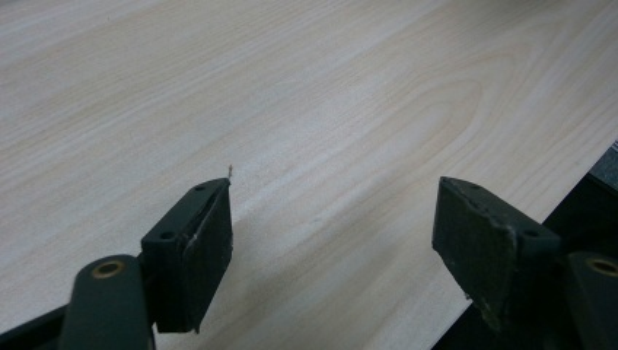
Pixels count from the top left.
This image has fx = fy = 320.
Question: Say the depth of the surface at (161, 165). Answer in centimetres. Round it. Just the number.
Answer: 12

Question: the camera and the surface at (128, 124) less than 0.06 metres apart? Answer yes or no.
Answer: No.

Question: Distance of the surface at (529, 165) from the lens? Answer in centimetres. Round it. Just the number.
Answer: 14

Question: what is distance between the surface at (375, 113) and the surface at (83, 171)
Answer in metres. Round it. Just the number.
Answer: 0.12

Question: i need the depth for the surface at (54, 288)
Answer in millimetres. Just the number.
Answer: 103

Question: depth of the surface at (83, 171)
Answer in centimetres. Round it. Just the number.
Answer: 12

